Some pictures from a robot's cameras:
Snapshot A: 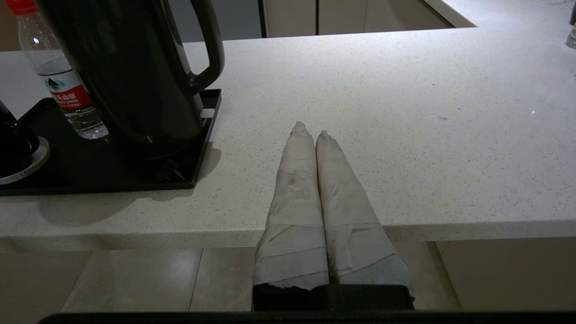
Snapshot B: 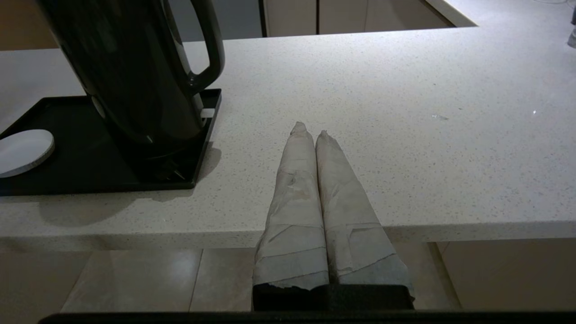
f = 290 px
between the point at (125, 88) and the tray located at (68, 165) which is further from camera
the tray located at (68, 165)
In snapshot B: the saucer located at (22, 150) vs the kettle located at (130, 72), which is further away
the saucer
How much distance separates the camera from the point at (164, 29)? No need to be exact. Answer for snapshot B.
~322 mm
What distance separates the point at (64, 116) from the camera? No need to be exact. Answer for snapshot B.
~517 mm
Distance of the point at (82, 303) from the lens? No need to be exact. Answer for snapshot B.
~1097 mm
